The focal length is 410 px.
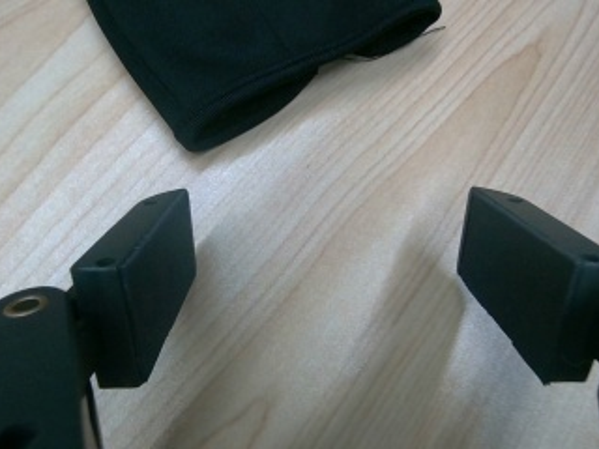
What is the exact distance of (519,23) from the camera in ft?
0.474

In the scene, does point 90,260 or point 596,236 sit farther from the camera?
point 596,236

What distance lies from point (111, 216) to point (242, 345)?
49 mm

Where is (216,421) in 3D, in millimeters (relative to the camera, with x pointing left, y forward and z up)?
(19, 93, -45)

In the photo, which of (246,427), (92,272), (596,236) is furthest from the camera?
(596,236)

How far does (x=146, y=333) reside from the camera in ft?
0.234

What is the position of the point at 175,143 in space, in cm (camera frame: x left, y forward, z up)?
(3.6, 11.9, 2.4)

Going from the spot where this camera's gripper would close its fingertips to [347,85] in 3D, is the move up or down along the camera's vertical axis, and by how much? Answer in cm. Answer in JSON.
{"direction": "up", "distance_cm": 4.0}

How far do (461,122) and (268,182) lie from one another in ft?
0.209

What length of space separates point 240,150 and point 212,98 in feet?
0.054

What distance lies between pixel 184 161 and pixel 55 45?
0.061m

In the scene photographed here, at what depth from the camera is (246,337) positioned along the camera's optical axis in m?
0.100

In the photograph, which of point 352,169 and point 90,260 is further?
point 352,169

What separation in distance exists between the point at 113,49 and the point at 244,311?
93 millimetres

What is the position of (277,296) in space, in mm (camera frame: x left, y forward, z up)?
(6, 104, -18)

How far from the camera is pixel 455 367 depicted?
0.328 feet

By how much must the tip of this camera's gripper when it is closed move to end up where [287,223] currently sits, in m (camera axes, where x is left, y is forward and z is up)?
(0.009, 0.004, -0.004)

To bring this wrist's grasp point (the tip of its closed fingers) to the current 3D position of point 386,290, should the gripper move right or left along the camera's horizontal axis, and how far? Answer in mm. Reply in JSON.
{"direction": "right", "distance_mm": 17}

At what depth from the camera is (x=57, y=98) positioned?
12.2cm

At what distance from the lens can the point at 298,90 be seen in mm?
127

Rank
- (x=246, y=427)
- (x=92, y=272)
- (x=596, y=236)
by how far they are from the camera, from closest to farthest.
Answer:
(x=92, y=272), (x=246, y=427), (x=596, y=236)

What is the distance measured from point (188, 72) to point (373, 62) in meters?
0.059

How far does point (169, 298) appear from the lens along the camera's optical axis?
8.1 centimetres

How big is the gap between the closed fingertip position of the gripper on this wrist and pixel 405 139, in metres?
0.038

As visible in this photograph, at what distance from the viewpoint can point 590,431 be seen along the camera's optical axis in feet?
0.316

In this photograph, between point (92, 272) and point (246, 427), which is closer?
point (92, 272)

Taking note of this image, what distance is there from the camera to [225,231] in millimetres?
110
